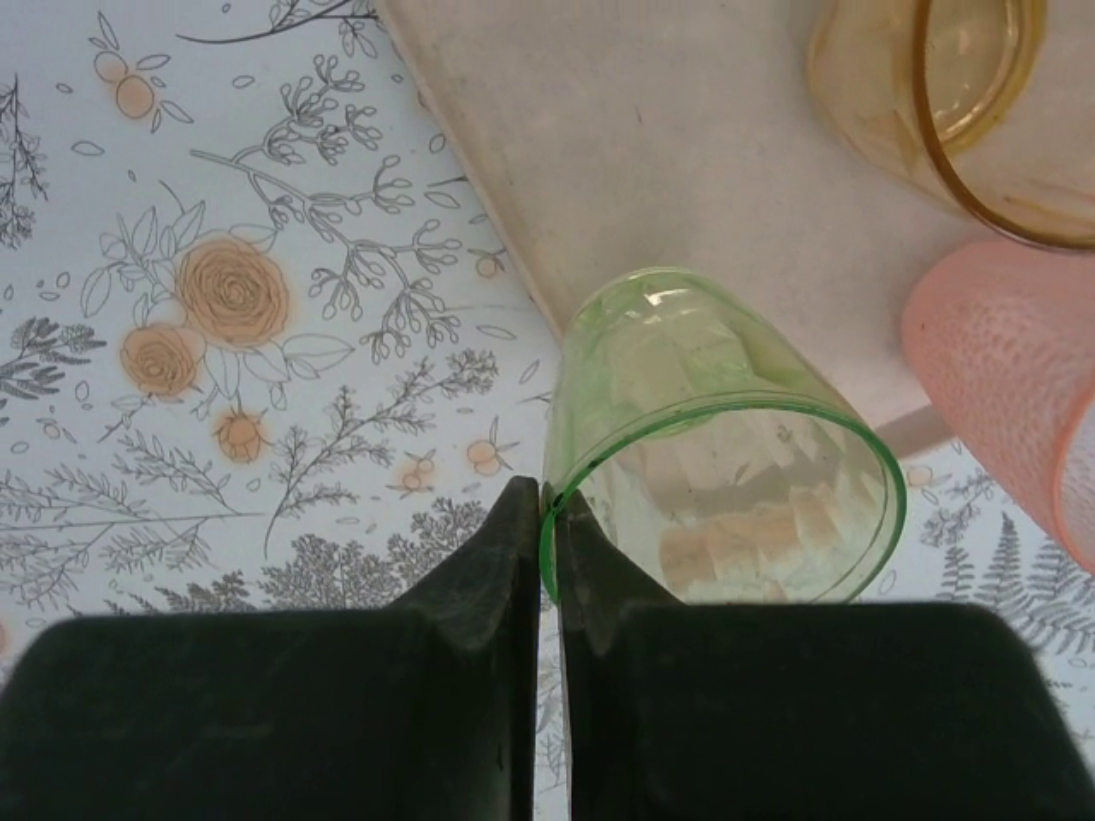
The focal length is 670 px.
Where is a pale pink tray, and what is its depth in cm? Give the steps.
Position in the image: (628, 135)
Edge pixels: (413, 70), (940, 257)
Apparent size = √((940 - 413)² + (257 - 70)²) = 559 px
Physical size ≈ 17.8 cm
Distance from the camera = focal length · physical size / apparent size = 670 · 17.8 / 559 = 21.3 cm
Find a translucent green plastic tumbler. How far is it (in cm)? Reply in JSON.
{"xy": [736, 478], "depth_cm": 17.0}
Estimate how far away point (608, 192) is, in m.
0.213
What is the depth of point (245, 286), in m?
0.231
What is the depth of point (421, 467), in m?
0.258
